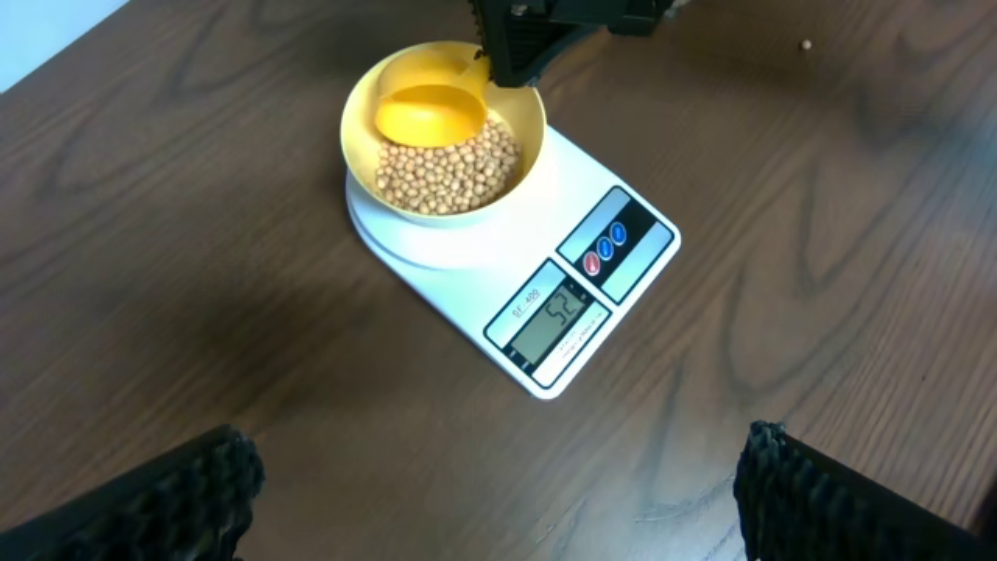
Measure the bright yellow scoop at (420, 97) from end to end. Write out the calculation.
True span ≈ 6.2 cm
Opposite edges: (378, 96), (484, 101)
Span in pixels = √((484 - 378)² + (101 - 96)²) = 106 px
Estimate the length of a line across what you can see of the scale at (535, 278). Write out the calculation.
True span ≈ 15.0 cm
Opposite edges: (434, 306), (572, 143)
Span in pixels = √((572 - 434)² + (306 - 143)²) = 214 px
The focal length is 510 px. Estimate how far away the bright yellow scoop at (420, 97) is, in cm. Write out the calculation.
Distance = focal length × true span / span in pixels = 510 × 6.2 / 106 = 29.8 cm
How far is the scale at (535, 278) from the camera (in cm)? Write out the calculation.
Distance = focal length × true span / span in pixels = 510 × 15.0 / 214 = 35.7 cm
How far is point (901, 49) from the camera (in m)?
0.423
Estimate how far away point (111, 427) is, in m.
0.313
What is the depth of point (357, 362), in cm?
32.9
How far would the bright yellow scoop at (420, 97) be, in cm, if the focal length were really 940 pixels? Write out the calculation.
Distance = focal length × true span / span in pixels = 940 × 6.2 / 106 = 55.0 cm
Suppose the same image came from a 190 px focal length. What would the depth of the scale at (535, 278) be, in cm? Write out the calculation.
Distance = focal length × true span / span in pixels = 190 × 15.0 / 214 = 13.3 cm
